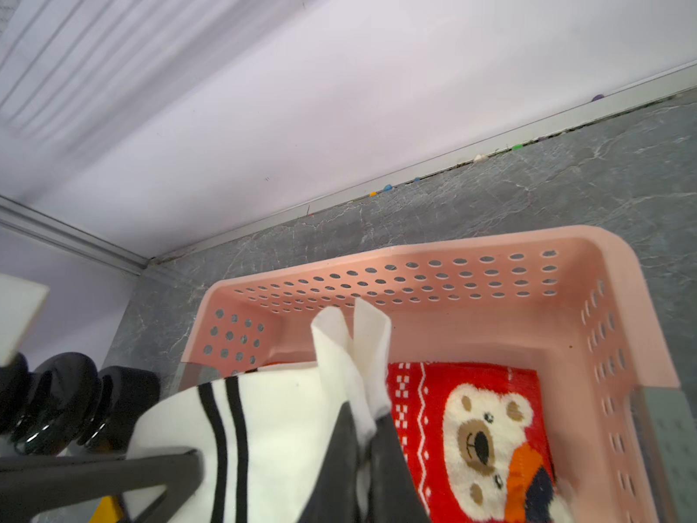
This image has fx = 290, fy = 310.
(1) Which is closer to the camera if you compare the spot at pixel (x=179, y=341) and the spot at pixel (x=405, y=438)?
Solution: the spot at pixel (x=405, y=438)
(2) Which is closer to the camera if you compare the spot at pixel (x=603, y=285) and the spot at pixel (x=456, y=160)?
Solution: the spot at pixel (x=603, y=285)
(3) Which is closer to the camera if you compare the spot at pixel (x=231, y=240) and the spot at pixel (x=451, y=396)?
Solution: the spot at pixel (x=451, y=396)
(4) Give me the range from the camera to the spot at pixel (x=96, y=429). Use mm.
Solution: 330 millimeters
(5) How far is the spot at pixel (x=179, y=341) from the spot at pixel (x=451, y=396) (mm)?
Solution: 367 millimeters
